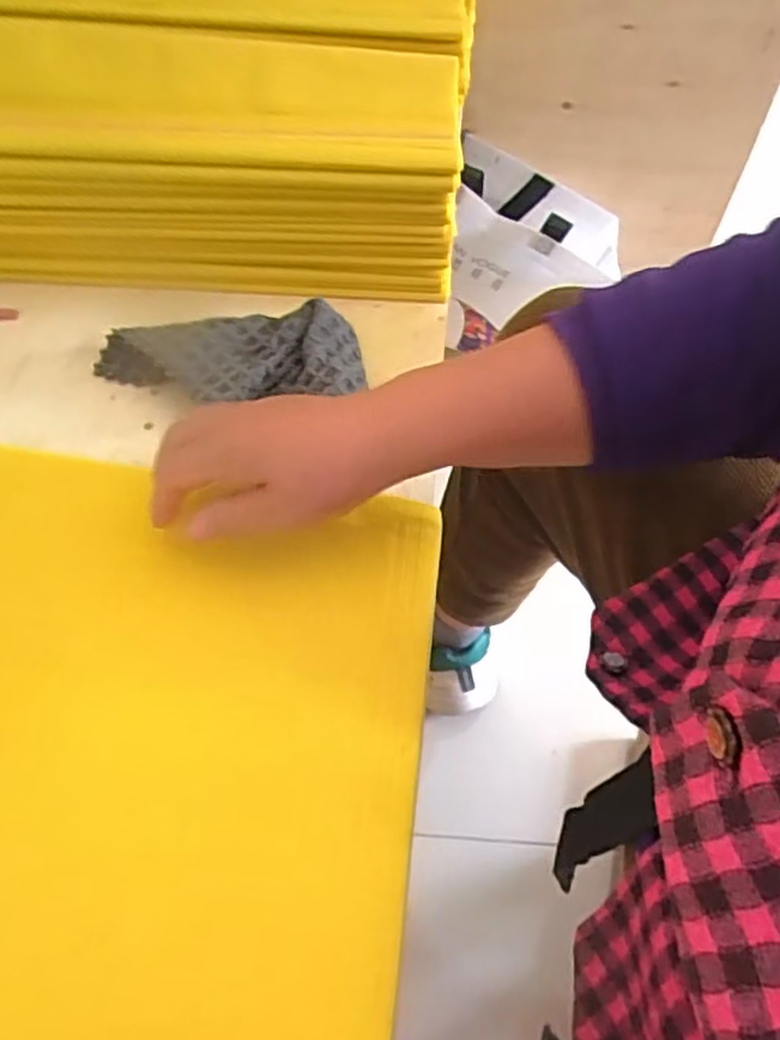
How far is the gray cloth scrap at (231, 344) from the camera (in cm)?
47.3
